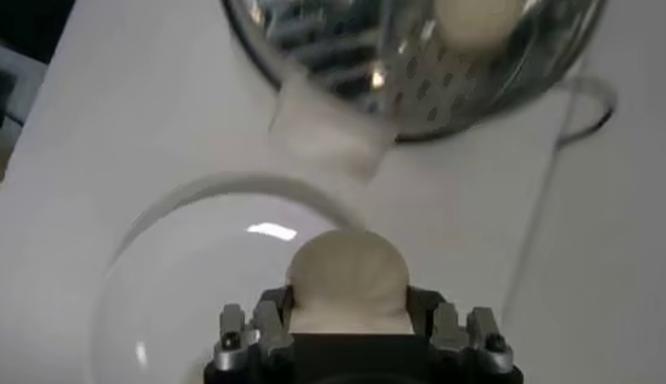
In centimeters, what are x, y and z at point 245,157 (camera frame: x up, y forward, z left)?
(3.9, 46.0, 10.1)

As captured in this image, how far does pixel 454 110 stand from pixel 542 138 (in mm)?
256

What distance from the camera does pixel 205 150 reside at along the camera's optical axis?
0.451 meters

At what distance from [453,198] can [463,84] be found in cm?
19.4

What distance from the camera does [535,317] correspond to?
53.2cm

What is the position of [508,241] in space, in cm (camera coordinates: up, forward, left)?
(-6.7, 53.0, -23.4)

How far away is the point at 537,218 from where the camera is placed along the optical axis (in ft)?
1.756

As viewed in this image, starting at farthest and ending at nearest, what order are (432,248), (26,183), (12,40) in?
(12,40) → (432,248) → (26,183)

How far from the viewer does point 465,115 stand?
35.3 cm

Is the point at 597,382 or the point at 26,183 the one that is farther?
the point at 597,382

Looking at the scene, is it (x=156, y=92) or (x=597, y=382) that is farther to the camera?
(x=597, y=382)

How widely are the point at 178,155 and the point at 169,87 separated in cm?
7.6

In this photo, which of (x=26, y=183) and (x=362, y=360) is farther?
(x=26, y=183)

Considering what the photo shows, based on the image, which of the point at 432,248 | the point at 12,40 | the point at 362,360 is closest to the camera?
the point at 362,360

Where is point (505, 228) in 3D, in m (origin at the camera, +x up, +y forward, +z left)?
(-0.049, 0.530, -0.230)

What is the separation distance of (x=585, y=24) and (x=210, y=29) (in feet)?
1.211

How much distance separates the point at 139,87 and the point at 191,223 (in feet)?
0.527

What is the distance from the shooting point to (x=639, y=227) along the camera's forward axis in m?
0.568

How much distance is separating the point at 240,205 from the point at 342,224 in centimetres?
12.3

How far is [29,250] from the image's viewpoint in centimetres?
41.3

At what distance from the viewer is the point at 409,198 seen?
501mm

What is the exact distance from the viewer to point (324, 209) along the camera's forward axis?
479 mm

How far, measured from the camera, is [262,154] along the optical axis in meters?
0.464
